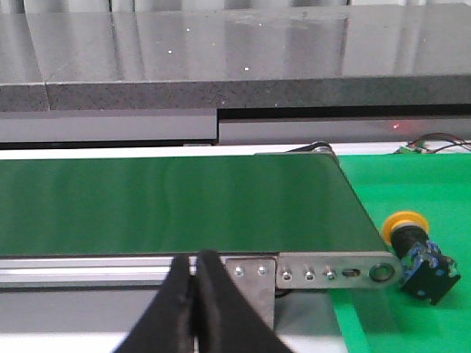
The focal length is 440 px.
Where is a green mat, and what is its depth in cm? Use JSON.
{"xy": [422, 339], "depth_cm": 31.5}
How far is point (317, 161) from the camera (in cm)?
42.1
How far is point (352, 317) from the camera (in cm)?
29.7
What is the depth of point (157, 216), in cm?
35.1
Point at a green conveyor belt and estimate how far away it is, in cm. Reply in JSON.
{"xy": [121, 203], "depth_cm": 37.0}
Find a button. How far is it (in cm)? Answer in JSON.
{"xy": [416, 257], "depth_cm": 34.2}
